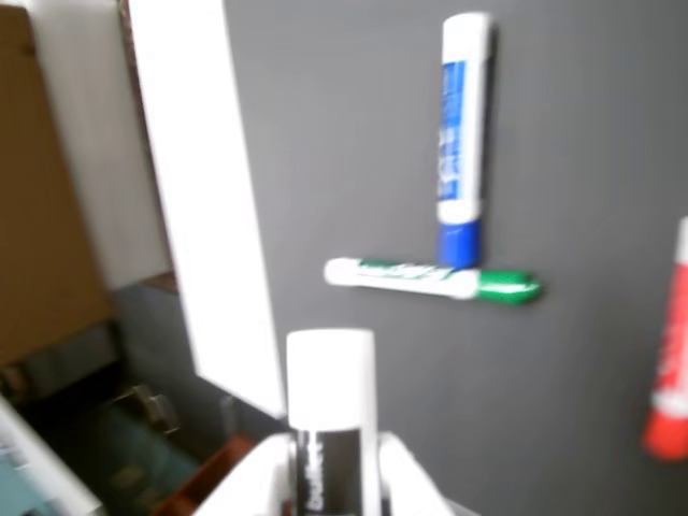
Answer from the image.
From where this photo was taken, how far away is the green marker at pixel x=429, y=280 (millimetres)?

226

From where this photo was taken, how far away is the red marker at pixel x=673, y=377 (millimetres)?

155

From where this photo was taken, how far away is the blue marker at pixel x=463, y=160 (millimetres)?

196

